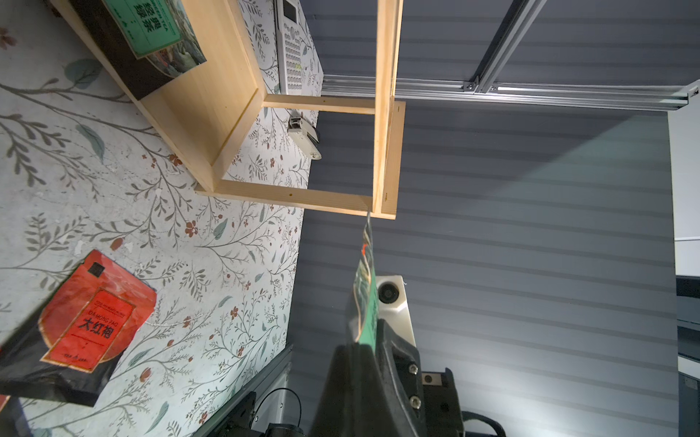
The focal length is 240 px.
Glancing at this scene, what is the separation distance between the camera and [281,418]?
2.126ft

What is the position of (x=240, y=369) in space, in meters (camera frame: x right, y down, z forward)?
(-0.188, 0.246, 0.426)

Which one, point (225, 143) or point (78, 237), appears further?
point (225, 143)

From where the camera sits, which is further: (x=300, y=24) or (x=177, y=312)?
(x=300, y=24)

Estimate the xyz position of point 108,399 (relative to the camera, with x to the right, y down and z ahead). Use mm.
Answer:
(-210, 149, 214)

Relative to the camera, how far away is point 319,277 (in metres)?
0.693

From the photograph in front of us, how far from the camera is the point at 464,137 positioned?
0.705 metres

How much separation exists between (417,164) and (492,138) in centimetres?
22.1

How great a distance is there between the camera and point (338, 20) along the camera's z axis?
1.841 ft

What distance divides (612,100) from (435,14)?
0.544m

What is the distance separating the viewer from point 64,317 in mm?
176

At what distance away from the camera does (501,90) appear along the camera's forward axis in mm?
685

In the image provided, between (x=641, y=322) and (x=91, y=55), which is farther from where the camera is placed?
(x=641, y=322)

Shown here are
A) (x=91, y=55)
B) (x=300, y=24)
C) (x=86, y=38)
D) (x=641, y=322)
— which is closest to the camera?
(x=86, y=38)

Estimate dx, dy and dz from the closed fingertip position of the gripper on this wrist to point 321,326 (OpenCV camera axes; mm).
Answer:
(-76, 228, 579)

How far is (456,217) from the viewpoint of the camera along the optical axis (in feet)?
2.224

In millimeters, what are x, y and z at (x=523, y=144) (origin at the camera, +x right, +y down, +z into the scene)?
(485, -193, 685)

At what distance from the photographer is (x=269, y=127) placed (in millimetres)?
436

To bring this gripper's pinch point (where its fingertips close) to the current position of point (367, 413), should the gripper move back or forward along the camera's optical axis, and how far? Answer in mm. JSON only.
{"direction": "back", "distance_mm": 33}

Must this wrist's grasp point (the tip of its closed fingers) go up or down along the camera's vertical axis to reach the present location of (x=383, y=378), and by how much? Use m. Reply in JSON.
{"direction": "down", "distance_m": 0.037}

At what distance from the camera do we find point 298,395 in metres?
0.658

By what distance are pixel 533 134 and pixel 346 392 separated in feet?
2.774

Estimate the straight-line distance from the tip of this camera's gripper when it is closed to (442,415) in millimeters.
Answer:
151

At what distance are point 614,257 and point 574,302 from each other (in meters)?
0.151

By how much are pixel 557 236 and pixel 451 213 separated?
27.1cm

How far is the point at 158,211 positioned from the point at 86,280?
0.250ft

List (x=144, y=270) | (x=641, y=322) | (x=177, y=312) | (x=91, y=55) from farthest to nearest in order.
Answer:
(x=641, y=322) → (x=177, y=312) → (x=144, y=270) → (x=91, y=55)
